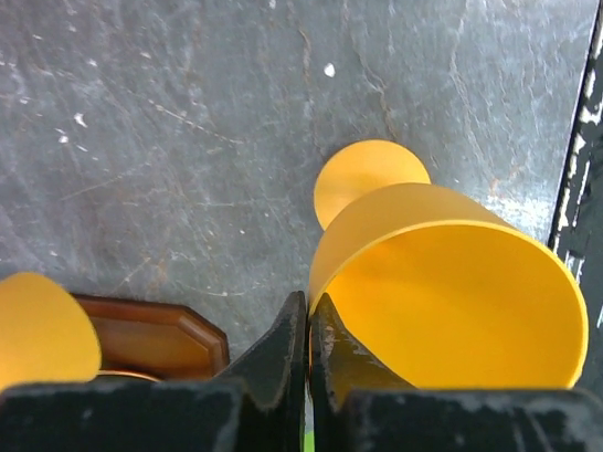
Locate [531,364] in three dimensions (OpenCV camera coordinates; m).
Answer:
(0.076, 0.045, 0.136)

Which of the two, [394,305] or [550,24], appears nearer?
[394,305]

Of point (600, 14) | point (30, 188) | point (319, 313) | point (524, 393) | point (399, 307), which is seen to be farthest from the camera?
point (30, 188)

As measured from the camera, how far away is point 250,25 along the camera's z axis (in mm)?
286

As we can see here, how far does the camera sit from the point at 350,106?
0.286 m

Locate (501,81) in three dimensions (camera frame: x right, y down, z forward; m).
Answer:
(0.121, -0.087, 0.257)

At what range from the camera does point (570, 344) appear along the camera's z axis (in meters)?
0.123

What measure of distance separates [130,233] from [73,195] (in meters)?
0.059

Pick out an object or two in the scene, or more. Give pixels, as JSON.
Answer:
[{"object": "orange wine glass", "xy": [453, 290]}]

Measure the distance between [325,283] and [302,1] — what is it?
0.720ft

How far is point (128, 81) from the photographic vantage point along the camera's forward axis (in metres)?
0.322

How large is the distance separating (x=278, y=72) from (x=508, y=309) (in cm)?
21.2

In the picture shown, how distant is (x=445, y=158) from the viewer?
0.280 meters

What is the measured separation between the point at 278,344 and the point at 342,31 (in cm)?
23.2

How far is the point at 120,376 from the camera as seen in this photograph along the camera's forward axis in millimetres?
398

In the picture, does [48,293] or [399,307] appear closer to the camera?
[399,307]

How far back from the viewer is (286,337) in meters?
0.098

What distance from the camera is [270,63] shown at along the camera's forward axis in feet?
0.952
